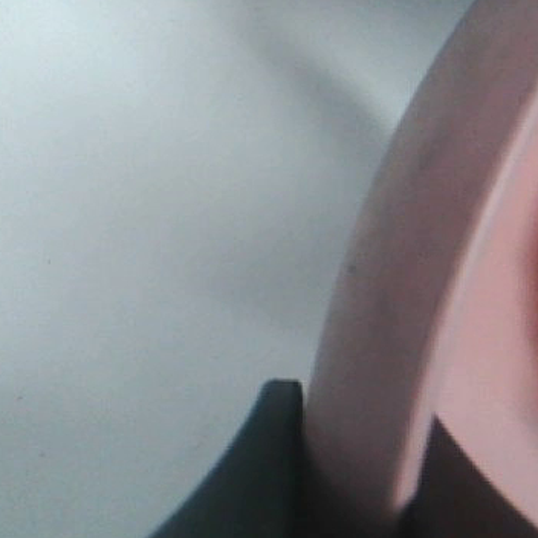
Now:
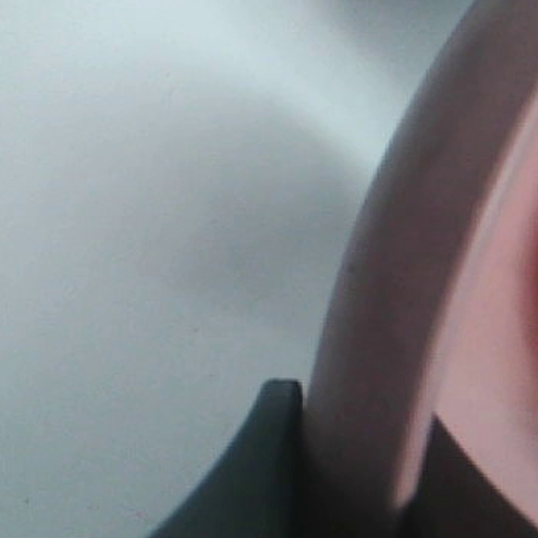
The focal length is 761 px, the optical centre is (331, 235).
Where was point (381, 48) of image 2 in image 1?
[296, 54]
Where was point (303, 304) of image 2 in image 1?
[179, 360]
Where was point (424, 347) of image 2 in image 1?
moved
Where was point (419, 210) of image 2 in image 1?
moved
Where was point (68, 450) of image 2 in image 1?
out of view
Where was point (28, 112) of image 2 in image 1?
out of view
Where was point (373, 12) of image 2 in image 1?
[287, 10]
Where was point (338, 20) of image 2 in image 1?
[238, 16]
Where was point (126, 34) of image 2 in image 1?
out of view
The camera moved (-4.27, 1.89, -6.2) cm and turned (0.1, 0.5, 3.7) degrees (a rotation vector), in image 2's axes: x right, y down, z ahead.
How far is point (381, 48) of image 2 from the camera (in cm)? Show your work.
Match in image 1: (296, 54)
Lens distortion: small
Corrected for the turn = (296, 54) rotated by (-0.1, -0.5, -3.7) degrees = (278, 58)
Shift in x = 278 - 381 = -103 px
Pixels from centre = 278 - 331 = -53 px
Depth = (focal length * move right - pixels from centre * move ahead) / shift = (761 * (-4.27) - (-53) * (-6.2)) / (-103) = (-3249.47 - 328.6) / (-103) = -3578.07 / (-103) = 34.7 cm
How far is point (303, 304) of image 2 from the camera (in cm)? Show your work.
Match in image 1: (179, 360)
Lens distortion: small
Corrected for the turn = (179, 360) rotated by (-0.1, -0.5, -3.7) degrees = (180, 371)
Shift in x = 180 - 303 = -123 px
Pixels from centre = 180 - 331 = -151 px
Depth = (focal length * move right - pixels from centre * move ahead) / shift = (761 * (-4.27) - (-151) * (-6.2)) / (-123) = (-3249.47 - 936.2) / (-123) = -4185.67 / (-123) = 34.0 cm
